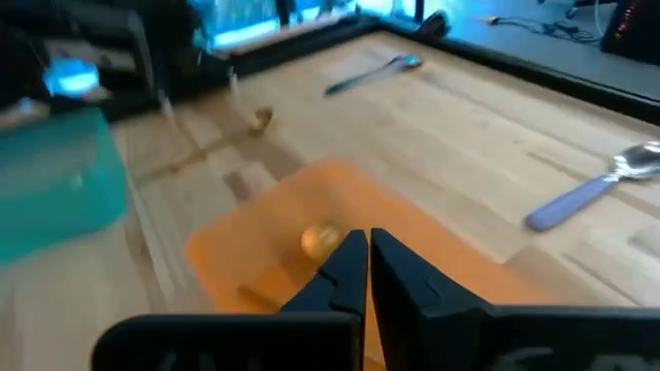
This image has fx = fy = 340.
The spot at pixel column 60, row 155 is 0.032 m above the table.
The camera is 0.227 m above the table.
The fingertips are 0.138 m off the table.
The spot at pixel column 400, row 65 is 0.000 m above the table.
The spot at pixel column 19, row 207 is 0.052 m above the table.
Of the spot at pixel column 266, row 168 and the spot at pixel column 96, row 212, the spot at pixel column 96, row 212 is higher.
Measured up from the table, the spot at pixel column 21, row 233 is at 0.028 m.
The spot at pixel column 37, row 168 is 0.026 m above the table.
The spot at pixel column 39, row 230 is 0.024 m above the table.
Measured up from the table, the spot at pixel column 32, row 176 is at 0.020 m.
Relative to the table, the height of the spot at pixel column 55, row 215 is 0.034 m.
